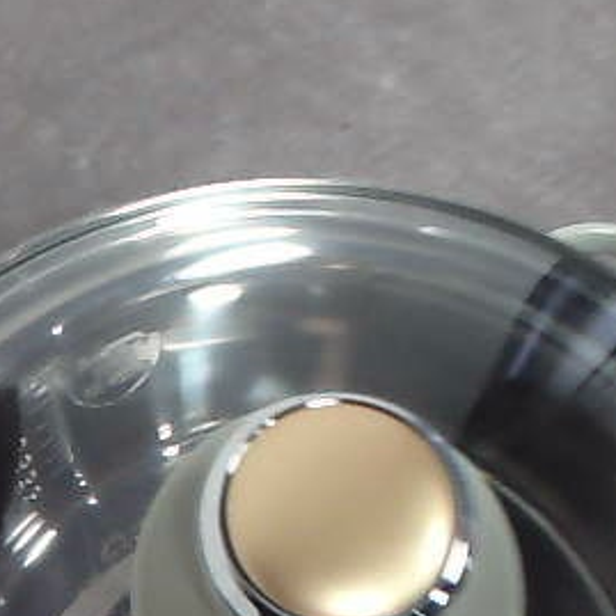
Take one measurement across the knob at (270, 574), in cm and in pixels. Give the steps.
True size ≈ 7.2 cm
Opposite edges: (136, 574), (520, 574)
Size in the image = 520 - 136 = 384 px
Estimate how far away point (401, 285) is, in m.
0.289
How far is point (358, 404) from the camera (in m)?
0.191
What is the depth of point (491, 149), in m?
0.499
